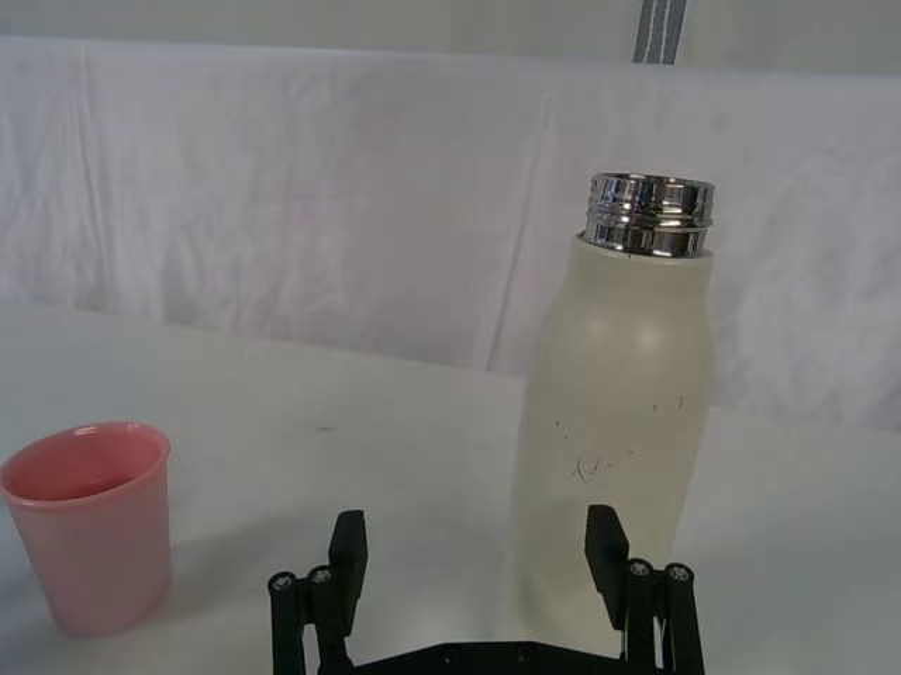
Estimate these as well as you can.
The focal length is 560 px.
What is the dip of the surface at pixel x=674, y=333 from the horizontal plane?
68 degrees
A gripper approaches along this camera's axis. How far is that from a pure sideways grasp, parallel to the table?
20 degrees
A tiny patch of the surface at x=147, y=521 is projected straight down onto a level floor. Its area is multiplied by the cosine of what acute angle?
85 degrees
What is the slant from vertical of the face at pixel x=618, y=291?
7 degrees
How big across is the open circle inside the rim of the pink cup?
60 millimeters
